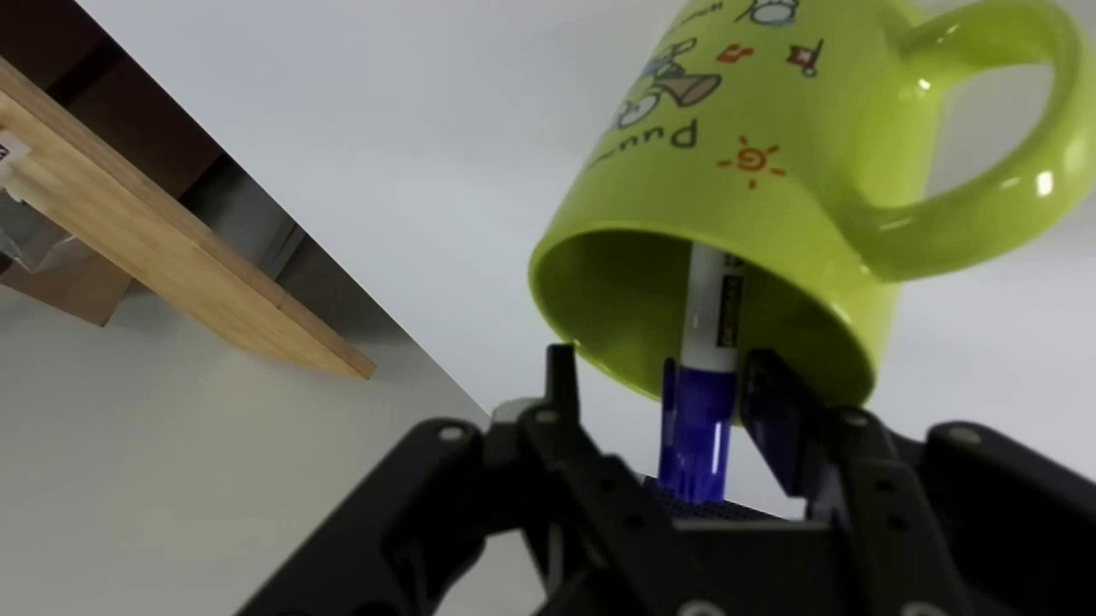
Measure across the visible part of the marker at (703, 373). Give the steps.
Real span ≈ 2.1 cm
Edge pixels: (663, 371), (736, 376)
Span in pixels = √((736 - 663)² + (376 - 371)²) = 73 px
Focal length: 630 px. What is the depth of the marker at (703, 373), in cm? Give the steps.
Depth = focal length · real span / span in pixels = 630 · 2.1 / 73 = 18.1 cm
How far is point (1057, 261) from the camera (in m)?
0.20
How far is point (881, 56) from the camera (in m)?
0.14
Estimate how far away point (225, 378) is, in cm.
131.7
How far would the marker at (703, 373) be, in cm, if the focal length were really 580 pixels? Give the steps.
Depth = focal length · real span / span in pixels = 580 · 2.1 / 73 = 16.7 cm
